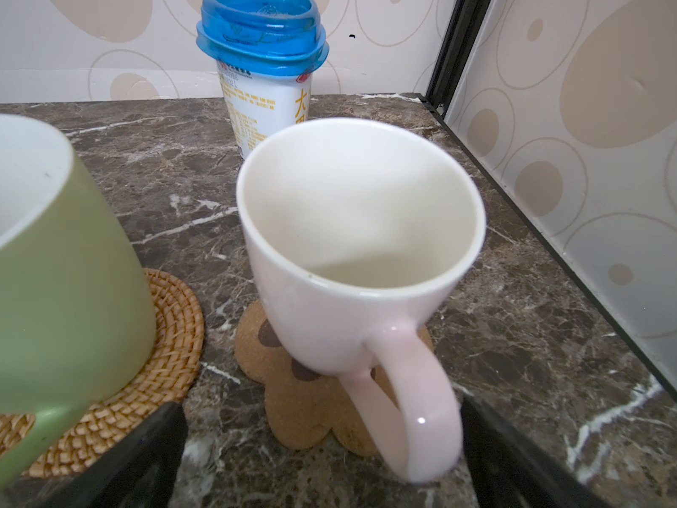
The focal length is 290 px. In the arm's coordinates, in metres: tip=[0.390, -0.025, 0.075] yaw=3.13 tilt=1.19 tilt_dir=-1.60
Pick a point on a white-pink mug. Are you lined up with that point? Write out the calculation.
White-pink mug: at (313, 316)
Going straight down, the gripper lands at: (315, 450)
Offset right in the image ≈ -0.005 m
Offset up in the image ≈ 0.017 m
Image right, in the arm's axes = (cos(yaw), sin(yaw)) = (cos(3.13), sin(3.13)) = (-1.000, 0.012)
Image up, in the arm's axes = (-sin(yaw), cos(yaw)) = (-0.012, -1.000)
Move = offset right · image right + offset up · image up = -0.005 · (-1.000, 0.012) + 0.017 · (-0.012, -1.000) = (0.005, -0.017) m
New position = tip + move = (0.390, -0.025) + (0.005, -0.017) = (0.395, -0.042) m
Distance to move = √(0.005² + (-0.017)²) = 0.018 m
Lined up (within 0.02 m)? 0.018 < 0.02, so yes
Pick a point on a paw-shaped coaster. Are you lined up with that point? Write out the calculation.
Paw-shaped coaster: at (303, 413)
Going straight down, the gripper lands at: (315, 450)
Offset right in the image ≈ -0.007 m
Offset up in the image ≈ 0.014 m
Image right, in the arm's axes = (cos(yaw), sin(yaw)) = (cos(3.13), sin(3.13)) = (-1.000, 0.012)
Image up, in the arm's axes = (-sin(yaw), cos(yaw)) = (-0.012, -1.000)
Move = offset right · image right + offset up · image up = -0.007 · (-1.000, 0.012) + 0.014 · (-0.012, -1.000) = (0.007, -0.014) m
New position = tip + move = (0.390, -0.025) + (0.007, -0.014) = (0.397, -0.039) m
Distance to move = √(0.007² + (-0.014)²) = 0.016 m
Lined up (within 0.02 m)? 0.016 < 0.02, so yes
